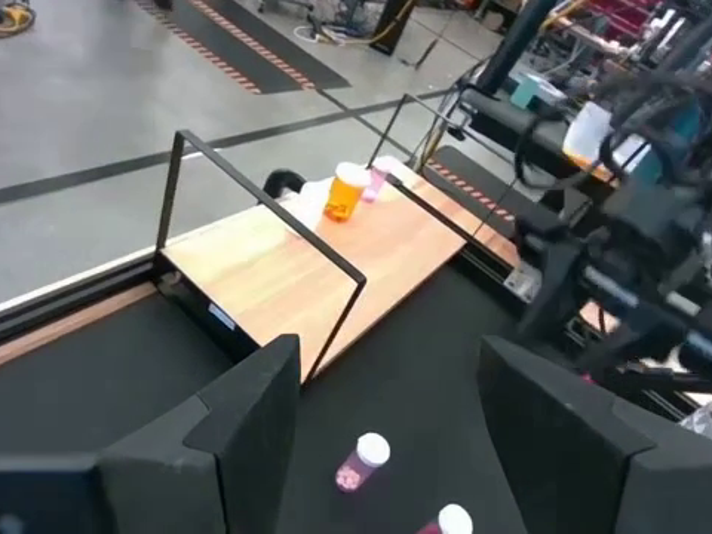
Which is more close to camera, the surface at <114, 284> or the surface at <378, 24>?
surface at <114, 284>
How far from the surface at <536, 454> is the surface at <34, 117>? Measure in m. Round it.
2.4
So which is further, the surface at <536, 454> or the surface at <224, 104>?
surface at <224, 104>
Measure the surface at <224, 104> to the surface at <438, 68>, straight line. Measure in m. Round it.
2.6
